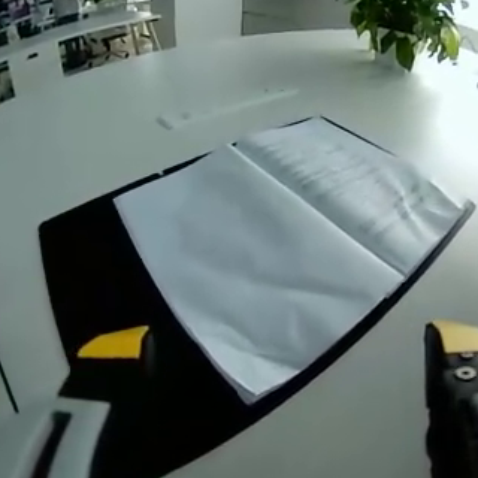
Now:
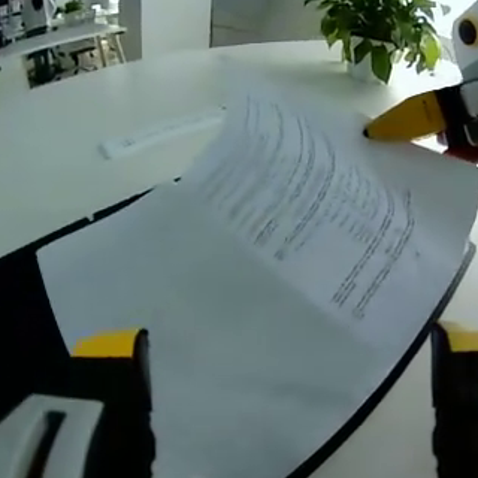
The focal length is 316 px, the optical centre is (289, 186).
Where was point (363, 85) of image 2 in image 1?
[389, 73]
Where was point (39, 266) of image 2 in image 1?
[118, 211]
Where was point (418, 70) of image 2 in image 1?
[440, 60]
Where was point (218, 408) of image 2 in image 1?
[271, 303]
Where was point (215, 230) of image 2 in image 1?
[268, 181]
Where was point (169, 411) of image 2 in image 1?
[233, 306]
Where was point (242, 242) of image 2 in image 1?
[289, 189]
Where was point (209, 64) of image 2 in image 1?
[247, 52]
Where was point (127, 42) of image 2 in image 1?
[162, 30]
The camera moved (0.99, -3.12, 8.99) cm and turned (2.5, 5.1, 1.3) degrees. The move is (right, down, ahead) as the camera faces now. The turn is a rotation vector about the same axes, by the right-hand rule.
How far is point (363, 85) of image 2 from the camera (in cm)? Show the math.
In image 1: (389, 73)
Lens distortion: too large to triangulate
Estimated depth ≈ 81.6 cm
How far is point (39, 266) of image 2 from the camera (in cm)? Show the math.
In image 1: (118, 211)
Lens distortion: too large to triangulate
Estimated depth ≈ 23.2 cm
